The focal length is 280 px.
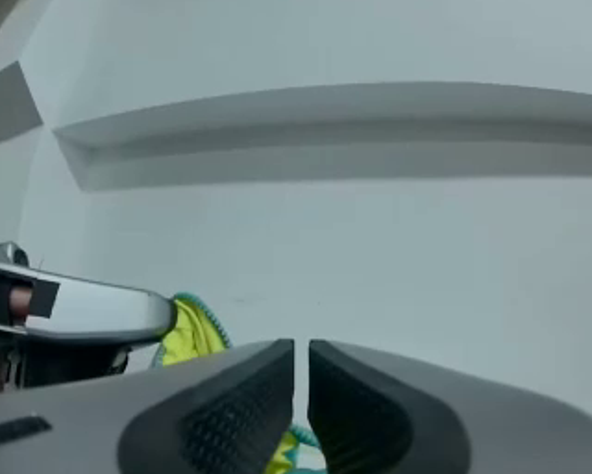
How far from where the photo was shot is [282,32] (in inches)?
21.38

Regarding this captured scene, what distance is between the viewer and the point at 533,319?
0.54 metres

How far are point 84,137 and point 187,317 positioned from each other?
867 mm

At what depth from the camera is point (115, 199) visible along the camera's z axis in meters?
0.74

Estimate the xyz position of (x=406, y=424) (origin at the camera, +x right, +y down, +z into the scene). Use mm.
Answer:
(25, 44, 57)

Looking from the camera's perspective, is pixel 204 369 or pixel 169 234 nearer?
pixel 204 369

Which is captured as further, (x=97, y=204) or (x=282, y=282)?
(x=97, y=204)

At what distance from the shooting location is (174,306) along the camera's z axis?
15.8cm

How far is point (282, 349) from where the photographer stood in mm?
103

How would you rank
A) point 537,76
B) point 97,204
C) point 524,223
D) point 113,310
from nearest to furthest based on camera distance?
point 113,310 < point 537,76 < point 524,223 < point 97,204

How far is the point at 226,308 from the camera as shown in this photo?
65.1 cm

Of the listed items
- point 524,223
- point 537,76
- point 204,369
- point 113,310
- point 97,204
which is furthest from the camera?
point 97,204

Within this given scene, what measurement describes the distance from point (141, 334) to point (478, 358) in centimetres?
67.7

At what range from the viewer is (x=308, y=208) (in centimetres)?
64.9

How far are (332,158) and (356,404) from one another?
2.056 feet

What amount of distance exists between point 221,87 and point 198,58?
0.415 feet

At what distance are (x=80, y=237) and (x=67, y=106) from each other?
39.9cm

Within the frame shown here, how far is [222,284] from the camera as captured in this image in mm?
659

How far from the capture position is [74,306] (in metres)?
0.12

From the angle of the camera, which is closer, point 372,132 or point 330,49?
point 330,49

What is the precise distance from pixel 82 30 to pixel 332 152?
3.110 ft

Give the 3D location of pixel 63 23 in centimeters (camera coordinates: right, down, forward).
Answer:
(-75.4, -65.2, 58.2)

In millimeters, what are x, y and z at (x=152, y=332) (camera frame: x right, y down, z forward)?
(-78, 54, 143)
